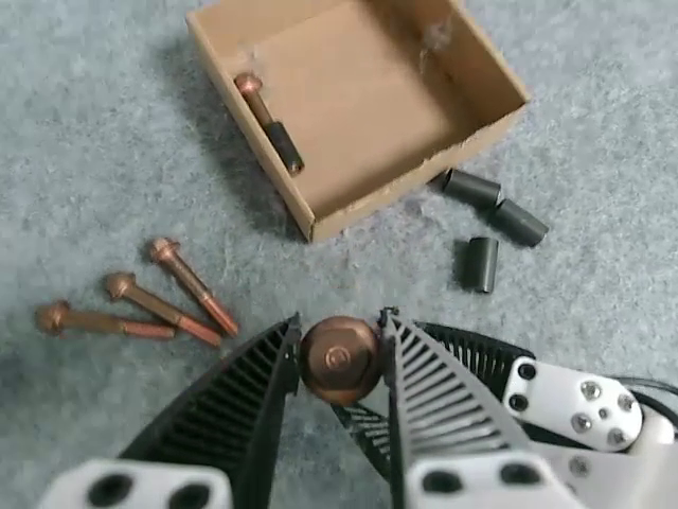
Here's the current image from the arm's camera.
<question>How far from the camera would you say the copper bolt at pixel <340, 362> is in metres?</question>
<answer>0.120</answer>
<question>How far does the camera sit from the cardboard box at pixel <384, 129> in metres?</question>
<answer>0.328</answer>
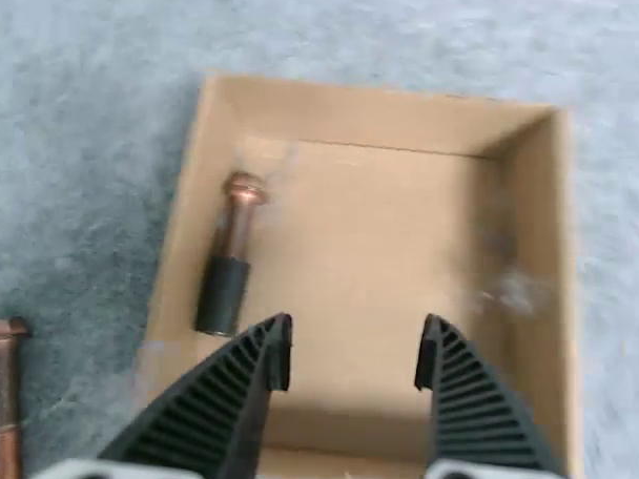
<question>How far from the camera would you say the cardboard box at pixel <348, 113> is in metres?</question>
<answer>0.224</answer>
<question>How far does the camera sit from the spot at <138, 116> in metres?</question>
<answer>0.259</answer>
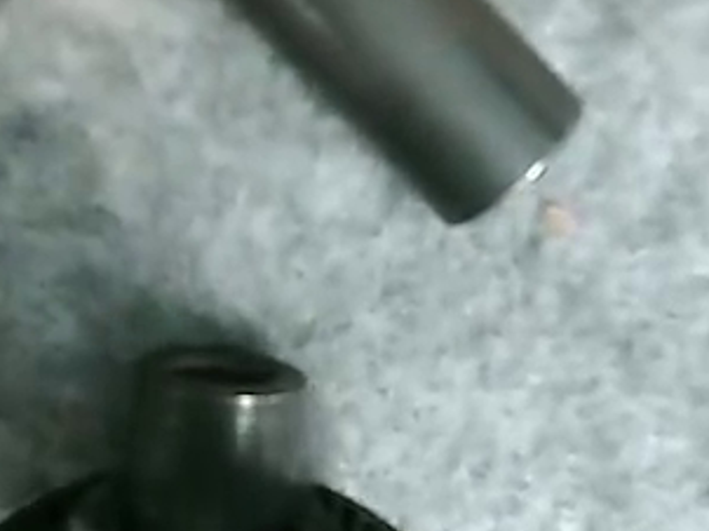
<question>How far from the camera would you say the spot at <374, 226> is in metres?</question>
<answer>0.140</answer>
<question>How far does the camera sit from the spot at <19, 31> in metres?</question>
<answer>0.129</answer>
